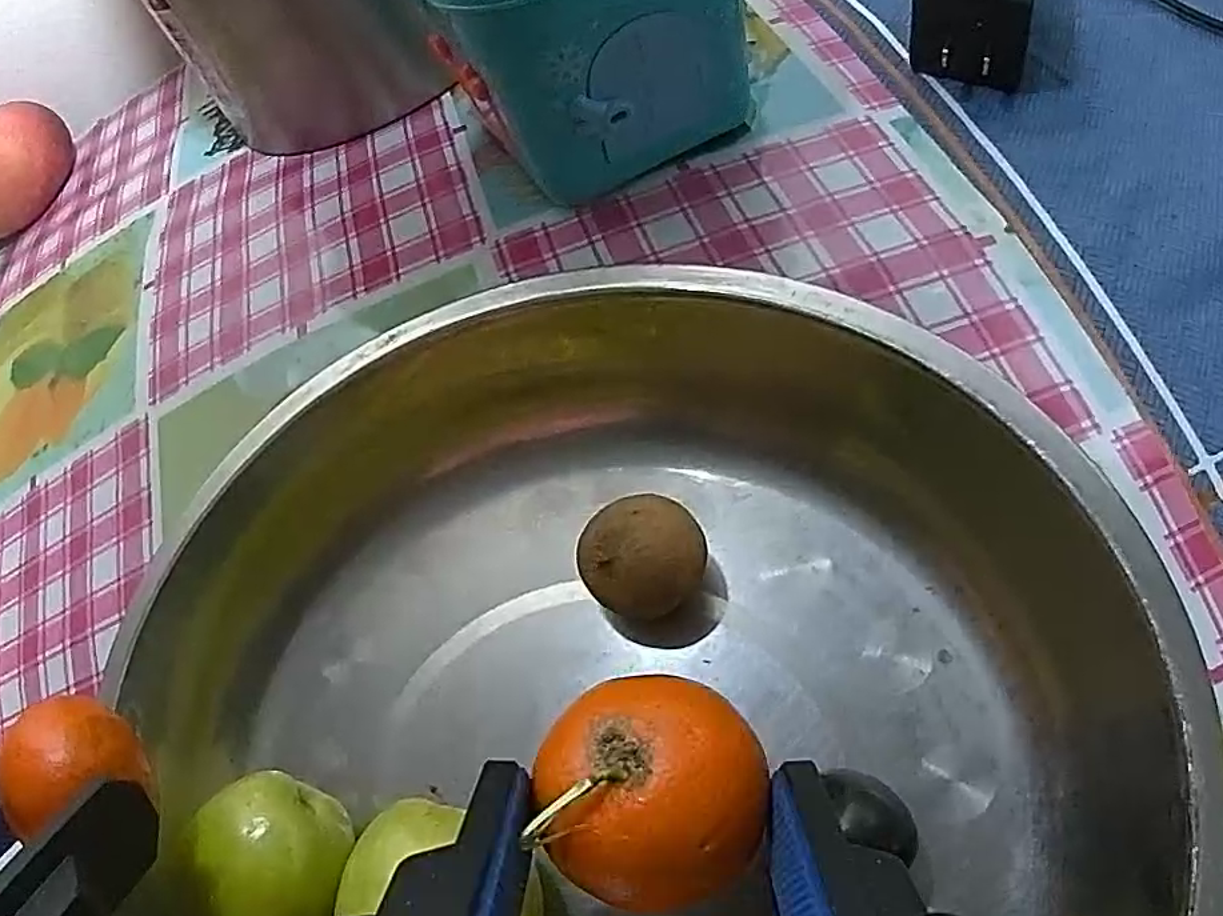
**Question:** Any idea how wide the orange at (670, 835) is? Roughly is fine.
**Answer:** 3 cm

